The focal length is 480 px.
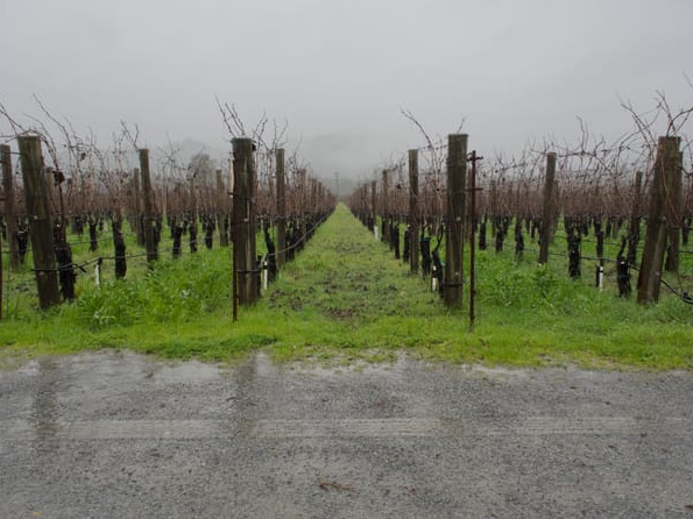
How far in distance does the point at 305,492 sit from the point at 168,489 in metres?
0.71

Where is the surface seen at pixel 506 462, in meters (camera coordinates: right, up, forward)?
(0.89, -1.13, 2.68)

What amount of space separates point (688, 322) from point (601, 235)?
646 cm

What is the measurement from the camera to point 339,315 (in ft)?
20.4

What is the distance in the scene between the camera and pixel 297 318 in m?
5.91

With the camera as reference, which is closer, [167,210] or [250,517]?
[250,517]

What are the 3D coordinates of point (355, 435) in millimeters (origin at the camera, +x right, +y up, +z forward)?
(58, -1102, 3004)

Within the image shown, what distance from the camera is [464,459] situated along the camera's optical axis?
2721 mm

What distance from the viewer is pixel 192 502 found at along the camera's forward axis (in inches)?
92.3

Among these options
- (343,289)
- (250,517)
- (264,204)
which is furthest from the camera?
(264,204)

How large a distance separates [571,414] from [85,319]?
16.8 ft

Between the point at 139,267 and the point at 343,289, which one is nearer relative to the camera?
the point at 343,289

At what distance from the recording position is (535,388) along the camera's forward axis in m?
3.76

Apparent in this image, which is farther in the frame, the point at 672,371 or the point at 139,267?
the point at 139,267

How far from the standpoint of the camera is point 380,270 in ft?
34.4

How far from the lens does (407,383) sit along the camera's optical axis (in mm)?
3870

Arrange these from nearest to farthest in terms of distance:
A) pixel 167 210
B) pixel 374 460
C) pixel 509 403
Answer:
1. pixel 374 460
2. pixel 509 403
3. pixel 167 210

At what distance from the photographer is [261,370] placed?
4.17m

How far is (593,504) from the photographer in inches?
91.0

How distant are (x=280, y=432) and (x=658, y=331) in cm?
412

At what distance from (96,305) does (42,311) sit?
0.98 m

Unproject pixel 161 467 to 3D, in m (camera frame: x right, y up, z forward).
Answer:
(-1.02, -1.15, 2.65)

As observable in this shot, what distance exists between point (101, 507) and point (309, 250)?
12144 mm
